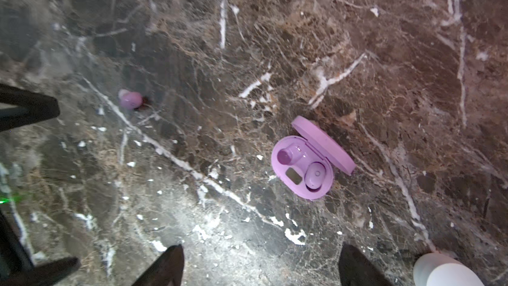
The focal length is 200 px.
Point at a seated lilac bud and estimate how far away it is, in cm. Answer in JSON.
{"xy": [314, 176], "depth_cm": 17.7}
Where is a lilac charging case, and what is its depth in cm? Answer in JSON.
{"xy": [311, 158], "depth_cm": 18.3}
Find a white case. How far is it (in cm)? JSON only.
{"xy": [454, 285], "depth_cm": 15.5}
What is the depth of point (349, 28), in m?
0.204
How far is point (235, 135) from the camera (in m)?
0.214
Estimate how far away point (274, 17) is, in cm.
21.6
